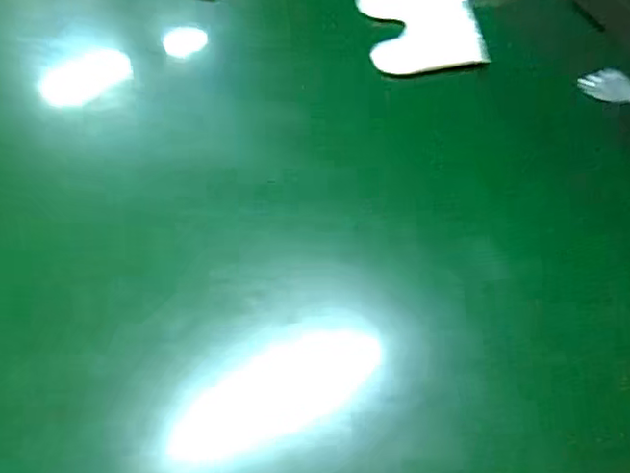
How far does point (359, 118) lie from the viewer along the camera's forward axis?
78.7 centimetres

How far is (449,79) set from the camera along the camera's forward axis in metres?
0.691

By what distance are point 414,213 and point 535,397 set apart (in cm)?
29.0

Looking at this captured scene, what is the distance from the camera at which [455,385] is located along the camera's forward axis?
770 millimetres

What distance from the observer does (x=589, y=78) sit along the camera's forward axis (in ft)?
1.860

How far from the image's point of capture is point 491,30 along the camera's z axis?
63.9 centimetres

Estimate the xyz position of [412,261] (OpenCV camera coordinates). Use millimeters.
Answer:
(141, 37, 810)

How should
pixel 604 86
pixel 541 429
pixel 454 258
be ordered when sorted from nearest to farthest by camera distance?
1. pixel 604 86
2. pixel 541 429
3. pixel 454 258

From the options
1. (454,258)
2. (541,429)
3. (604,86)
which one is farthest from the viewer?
(454,258)

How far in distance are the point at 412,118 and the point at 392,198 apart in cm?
11.0

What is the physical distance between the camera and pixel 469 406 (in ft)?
2.484

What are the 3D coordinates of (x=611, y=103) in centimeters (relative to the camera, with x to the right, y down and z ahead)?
(29.9, -13.2, 56.5)

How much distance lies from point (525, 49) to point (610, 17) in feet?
0.284

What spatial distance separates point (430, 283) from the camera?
0.791 meters

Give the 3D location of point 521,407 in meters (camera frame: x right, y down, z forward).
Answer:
(0.272, 0.224, 0.710)

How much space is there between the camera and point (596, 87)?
22.14 inches

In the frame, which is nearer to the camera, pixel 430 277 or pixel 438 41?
pixel 438 41

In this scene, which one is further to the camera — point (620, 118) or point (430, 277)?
point (430, 277)

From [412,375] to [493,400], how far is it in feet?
0.404

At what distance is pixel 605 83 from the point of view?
1.843 feet

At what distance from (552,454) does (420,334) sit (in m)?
0.238

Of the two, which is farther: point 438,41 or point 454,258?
point 454,258

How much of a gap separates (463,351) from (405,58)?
0.397m
